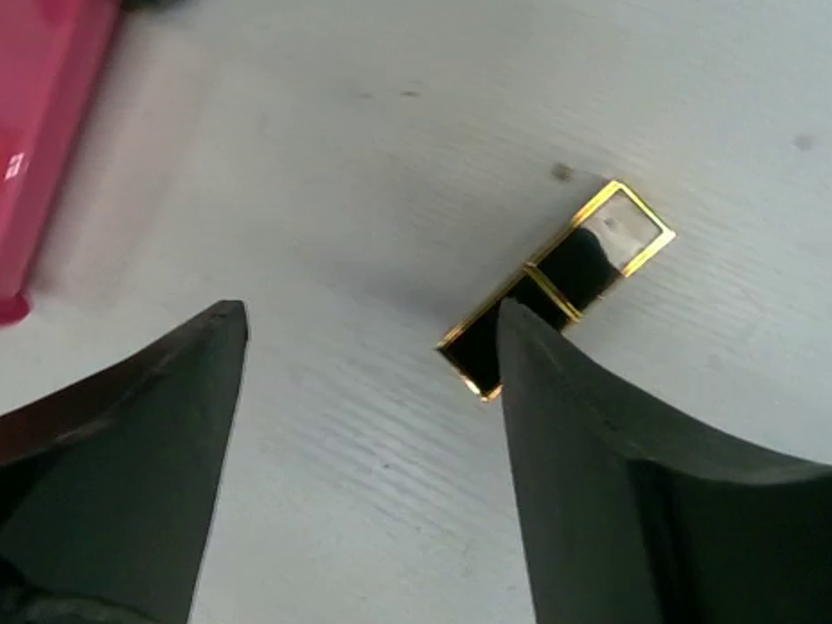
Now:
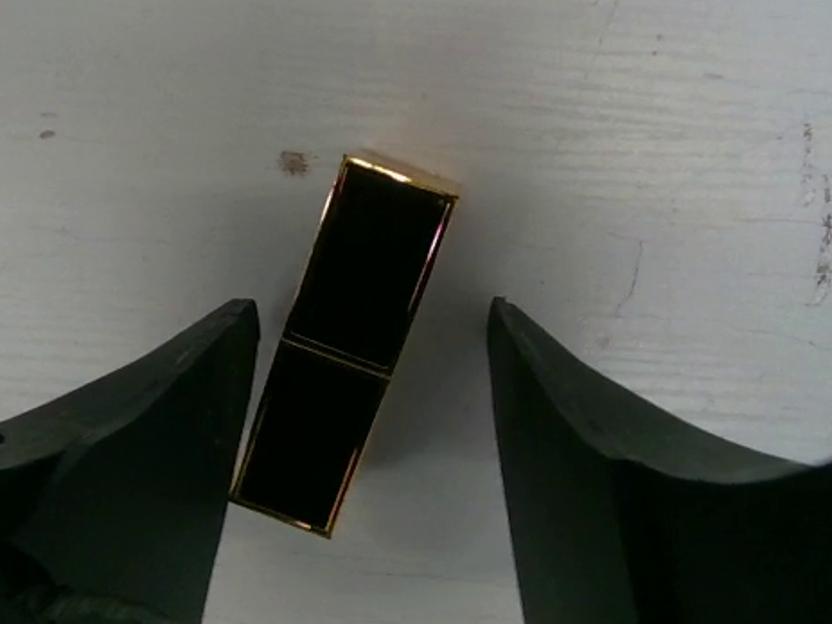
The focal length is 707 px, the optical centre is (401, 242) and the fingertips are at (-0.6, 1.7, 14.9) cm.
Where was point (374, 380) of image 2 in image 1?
[567, 316]
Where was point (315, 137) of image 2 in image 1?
[582, 163]
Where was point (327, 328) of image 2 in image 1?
[559, 273]
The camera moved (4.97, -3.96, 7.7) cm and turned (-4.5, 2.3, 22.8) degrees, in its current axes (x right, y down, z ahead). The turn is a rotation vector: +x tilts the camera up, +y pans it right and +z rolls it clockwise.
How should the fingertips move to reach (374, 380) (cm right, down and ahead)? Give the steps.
Match in image 1: (567, 316)
Lens distortion: small
Corrected for the turn = (567, 316) rotated by (4.5, -2.3, -22.8) degrees = (542, 198)
Disparity in y = 198 − 380 = -182 px
Pixels from centre = 198 − 242 = -44 px
Depth = (focal length × move down − pixels from centre × move ahead) / disparity = (707 × (-3.96) − (-44) × 7.7) / (-182) = (-2799.72 − (-338.8)) / (-182) = -2460.92 / (-182) = 13.5 cm
Right of the camera = (x − centre x) × depth / focal length = (374 − 401) × 13.5 / 707 = -0.5 cm
Down from the camera = (y − centre y) × depth / focal length = (380 − 242) × 13.5 / 707 = 2.6 cm
From the fingertips = (right, down, depth) − fingertips = (-0.5, 2.6, 13.5) − (-0.6, 1.7, 14.9) = (0.1, 0.9, -1.4) cm
If I closed now, would that point be between the fingertips? yes
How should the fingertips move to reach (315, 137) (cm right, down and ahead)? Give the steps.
Match in image 1: (582, 163)
Lens distortion: small
Corrected for the turn = (582, 163) rotated by (4.5, -2.3, -22.8) degrees = (499, 49)
Disparity in x = 499 − 315 = 184 px
Pixels from centre = 499 − 401 = 98 px
Depth = (focal length × move right − pixels from centre × move ahead) / disparity = (707 × 4.97 − 98 × 7.7) / 184 = (3513.79 − 754.6) / 184 = 2759.19 / 184 = 15.0 cm
Right of the camera = (x − centre x) × depth / focal length = (315 − 401) × 15.0 / 707 = -1.8 cm
Down from the camera = (y − centre y) × depth / focal length = (137 − 242) × 15.0 / 707 = -2.2 cm
From the fingertips = (right, down, depth) − fingertips = (-1.8, -2.2, 15.0) − (-0.6, 1.7, 14.9) = (-1.2, -3.9, 0.1) cm
If I closed now, would that point be between the fingertips? no
